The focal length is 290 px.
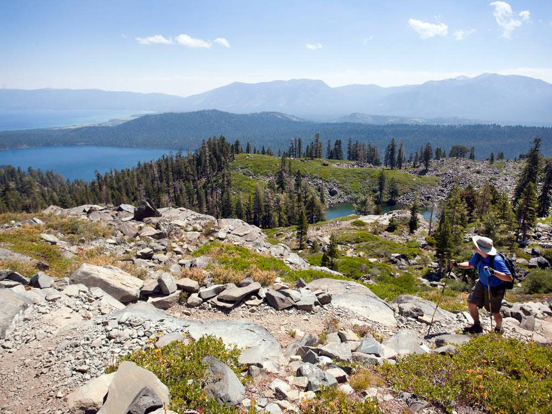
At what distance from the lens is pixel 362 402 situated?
6.25m

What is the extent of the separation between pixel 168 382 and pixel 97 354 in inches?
110

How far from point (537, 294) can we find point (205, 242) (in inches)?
1013

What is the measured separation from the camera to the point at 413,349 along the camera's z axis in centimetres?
926

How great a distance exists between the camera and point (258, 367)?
762cm

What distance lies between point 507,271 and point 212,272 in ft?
40.9

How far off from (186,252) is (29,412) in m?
16.2

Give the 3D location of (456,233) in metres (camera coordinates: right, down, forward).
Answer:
(30.03, 4.47, 46.48)

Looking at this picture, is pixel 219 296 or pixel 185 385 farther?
pixel 219 296

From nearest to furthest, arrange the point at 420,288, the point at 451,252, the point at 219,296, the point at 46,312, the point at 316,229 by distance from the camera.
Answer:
1. the point at 46,312
2. the point at 219,296
3. the point at 420,288
4. the point at 451,252
5. the point at 316,229

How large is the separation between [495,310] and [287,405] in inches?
325

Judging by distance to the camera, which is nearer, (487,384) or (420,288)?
(487,384)

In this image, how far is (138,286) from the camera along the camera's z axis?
1303 centimetres

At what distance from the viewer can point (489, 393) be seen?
6060 millimetres

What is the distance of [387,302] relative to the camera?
15.6 meters

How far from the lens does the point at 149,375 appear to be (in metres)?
6.26

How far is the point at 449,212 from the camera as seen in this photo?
2329 inches

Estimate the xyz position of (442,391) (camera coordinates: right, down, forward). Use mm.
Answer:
(3783, 4192, 6339)

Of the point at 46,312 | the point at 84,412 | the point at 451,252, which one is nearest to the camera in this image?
the point at 84,412

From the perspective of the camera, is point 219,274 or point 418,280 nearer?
point 219,274

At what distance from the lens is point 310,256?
1952 inches

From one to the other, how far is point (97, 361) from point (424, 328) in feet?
38.1

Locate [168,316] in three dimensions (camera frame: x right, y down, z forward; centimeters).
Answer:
(-380, 389, 1030)
